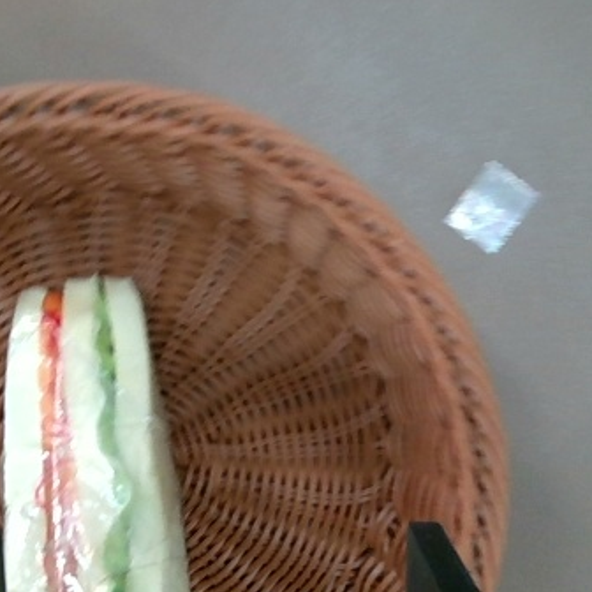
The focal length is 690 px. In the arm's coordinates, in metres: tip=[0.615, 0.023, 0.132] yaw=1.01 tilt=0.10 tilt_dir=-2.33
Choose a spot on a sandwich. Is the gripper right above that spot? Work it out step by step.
Sandwich: pixel (85, 506)
Spot straight below the gripper: (248, 369)
Gap right in the image ≈ -0.044 m
Gap up in the image ≈ -0.023 m
Image right, in the arm's axes = (cos(yaw), sin(yaw)) = (cos(1.01), sin(1.01)) = (0.532, 0.847)
Image up, in the arm's axes = (-sin(yaw), cos(yaw)) = (-0.847, 0.532)
Move = gap right × image right + gap up × image up = -0.044 × (0.532, 0.847) + (-0.023) × (-0.847, 0.532) = (-0.004, -0.050) m
Goal = tip + move = (0.615, 0.023) + (-0.004, -0.050) = (0.611, -0.027) m
Length of the move = √((-0.004)² + (-0.050)²) = 0.050 m
Lined up (within 0.02 m)? 0.050 ≥ 0.02, so no
